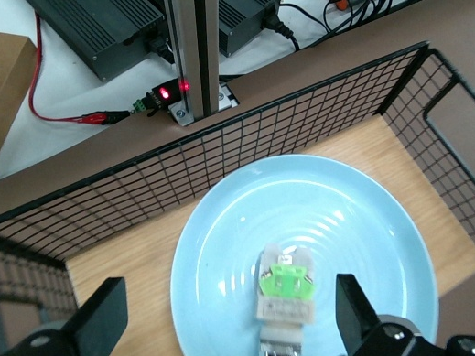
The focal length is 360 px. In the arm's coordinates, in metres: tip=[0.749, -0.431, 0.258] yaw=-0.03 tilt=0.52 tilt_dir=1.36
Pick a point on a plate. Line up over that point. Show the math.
Plate: pixel (292, 200)
Spot straight below the gripper: (228, 292)
Gap right in the image: about 0.050 m
Gap up in the image: about 0.068 m
Image right, in the arm's axes = (cos(yaw), sin(yaw)) = (cos(-0.03), sin(-0.03)) = (1.000, -0.030)
Image up, in the arm's axes = (-sin(yaw), cos(yaw)) = (0.030, 1.000)
Move = gap right * image right + gap up * image up = 0.050 * (1.000, -0.030) + 0.068 * (0.030, 1.000) = (0.052, 0.067) m
Target = tip + move = (0.749, -0.431) + (0.052, 0.067) = (0.801, -0.364) m
Distance to move = sqrt(0.052^2 + 0.067^2) = 0.085 m
Lined up before the move (within 0.02 m)? 0.085 >= 0.02, so no
